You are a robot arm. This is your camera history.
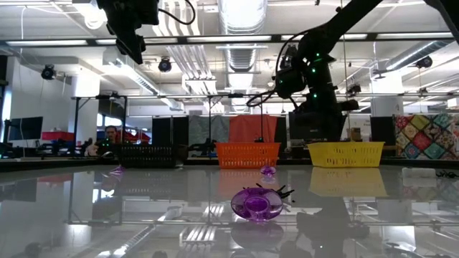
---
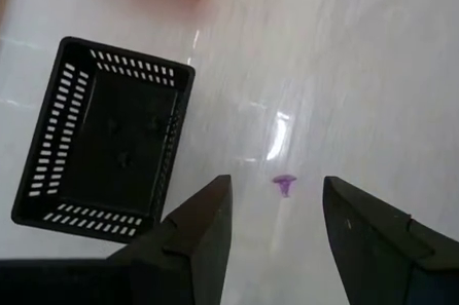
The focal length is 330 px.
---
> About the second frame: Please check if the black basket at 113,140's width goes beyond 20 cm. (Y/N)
N
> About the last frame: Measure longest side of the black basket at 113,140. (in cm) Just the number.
15.5
